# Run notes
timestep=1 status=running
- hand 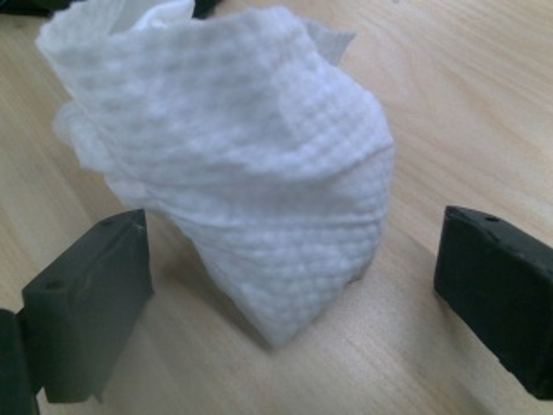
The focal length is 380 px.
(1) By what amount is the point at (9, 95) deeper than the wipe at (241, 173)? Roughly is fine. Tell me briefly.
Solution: Approximately 6 centimetres.
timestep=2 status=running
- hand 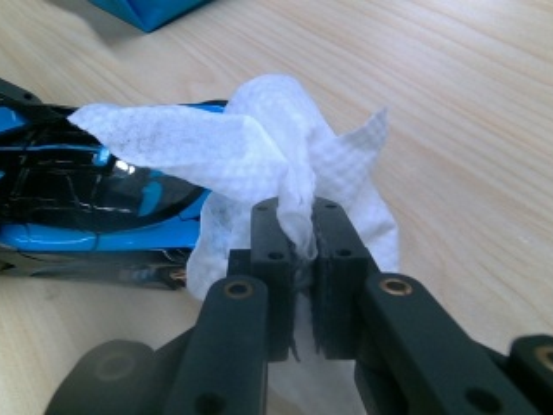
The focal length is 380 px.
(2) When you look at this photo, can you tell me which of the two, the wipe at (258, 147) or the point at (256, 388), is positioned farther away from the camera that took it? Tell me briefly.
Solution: The wipe at (258, 147) is further.
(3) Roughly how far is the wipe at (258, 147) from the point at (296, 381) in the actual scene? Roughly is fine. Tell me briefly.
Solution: roughly 6 centimetres
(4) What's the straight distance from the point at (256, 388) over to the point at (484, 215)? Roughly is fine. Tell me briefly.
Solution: 11 centimetres
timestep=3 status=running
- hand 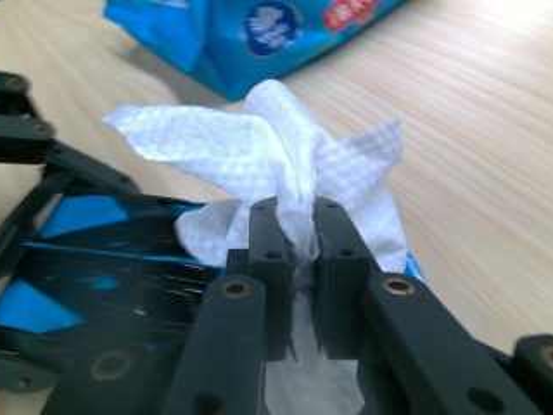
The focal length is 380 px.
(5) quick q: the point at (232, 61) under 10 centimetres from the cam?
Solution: no
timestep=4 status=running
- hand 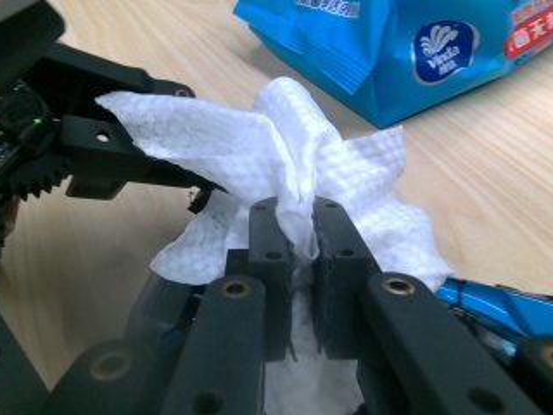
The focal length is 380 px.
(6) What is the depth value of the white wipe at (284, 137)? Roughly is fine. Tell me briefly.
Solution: 10 centimetres from the camera.
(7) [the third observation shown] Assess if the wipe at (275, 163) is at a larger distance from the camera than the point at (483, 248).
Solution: no
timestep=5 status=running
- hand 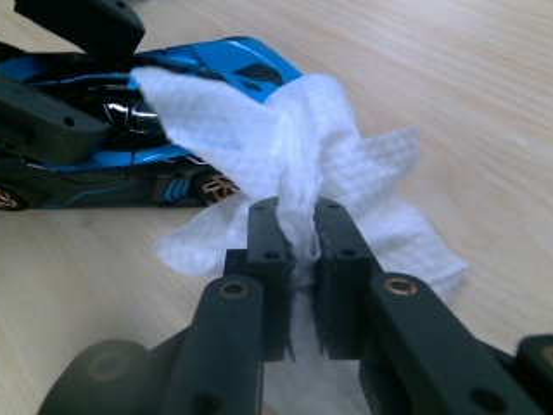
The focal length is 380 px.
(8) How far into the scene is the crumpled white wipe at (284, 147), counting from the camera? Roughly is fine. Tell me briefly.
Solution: 10 centimetres.
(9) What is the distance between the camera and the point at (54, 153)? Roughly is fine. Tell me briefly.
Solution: The point at (54, 153) sits about 11 centimetres away.
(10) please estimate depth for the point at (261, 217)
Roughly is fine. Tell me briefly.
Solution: It's about 9 centimetres away.
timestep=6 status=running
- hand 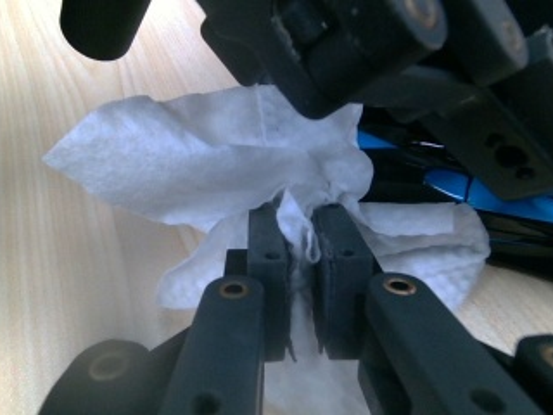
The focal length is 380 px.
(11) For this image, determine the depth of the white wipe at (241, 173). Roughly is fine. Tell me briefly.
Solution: I'd estimate 10 centimetres.
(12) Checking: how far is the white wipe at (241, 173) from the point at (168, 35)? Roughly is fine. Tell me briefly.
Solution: Best guess: 14 centimetres.
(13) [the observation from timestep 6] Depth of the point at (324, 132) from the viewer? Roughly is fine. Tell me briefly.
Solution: Estimated at 9 centimetres.
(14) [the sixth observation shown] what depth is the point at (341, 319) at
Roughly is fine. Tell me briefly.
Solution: The point at (341, 319) sits about 7 centimetres away.
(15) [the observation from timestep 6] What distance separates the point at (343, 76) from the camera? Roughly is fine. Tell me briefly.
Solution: Estimated at 5 centimetres.
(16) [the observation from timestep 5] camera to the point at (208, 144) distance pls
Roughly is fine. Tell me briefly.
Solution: 11 centimetres or so.
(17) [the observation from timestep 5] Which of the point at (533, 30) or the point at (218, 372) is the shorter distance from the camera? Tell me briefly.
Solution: The point at (218, 372) is the nearer one.
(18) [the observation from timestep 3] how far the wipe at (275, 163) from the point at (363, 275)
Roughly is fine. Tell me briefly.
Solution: approx 4 centimetres
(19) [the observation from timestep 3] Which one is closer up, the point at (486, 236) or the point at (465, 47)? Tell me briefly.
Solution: The point at (486, 236) is closer to the camera.
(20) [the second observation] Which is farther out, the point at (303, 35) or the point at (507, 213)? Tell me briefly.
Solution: Farther: the point at (303, 35)
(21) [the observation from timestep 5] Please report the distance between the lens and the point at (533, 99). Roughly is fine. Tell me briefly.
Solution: Close to 15 centimetres.
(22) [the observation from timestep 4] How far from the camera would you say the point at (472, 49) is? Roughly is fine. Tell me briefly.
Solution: I'd say 18 centimetres.
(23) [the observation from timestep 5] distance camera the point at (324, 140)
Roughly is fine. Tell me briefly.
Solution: Its depth is about 10 centimetres.
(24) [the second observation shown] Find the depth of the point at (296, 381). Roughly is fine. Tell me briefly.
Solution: Maybe 9 centimetres.
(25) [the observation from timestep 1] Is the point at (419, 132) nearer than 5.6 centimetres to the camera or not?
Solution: no
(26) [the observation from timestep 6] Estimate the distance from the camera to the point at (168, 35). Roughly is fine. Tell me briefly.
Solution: 20 centimetres from the camera.
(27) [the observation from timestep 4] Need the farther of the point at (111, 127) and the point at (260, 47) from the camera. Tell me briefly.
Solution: My answer is the point at (260, 47).
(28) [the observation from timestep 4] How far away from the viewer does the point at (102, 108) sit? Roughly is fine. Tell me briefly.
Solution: Around 11 centimetres.
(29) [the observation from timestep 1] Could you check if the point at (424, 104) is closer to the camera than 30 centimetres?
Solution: yes
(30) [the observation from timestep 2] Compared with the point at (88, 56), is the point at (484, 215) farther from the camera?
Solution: no
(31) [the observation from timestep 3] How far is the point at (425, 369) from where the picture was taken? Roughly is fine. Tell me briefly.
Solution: Around 5 centimetres.
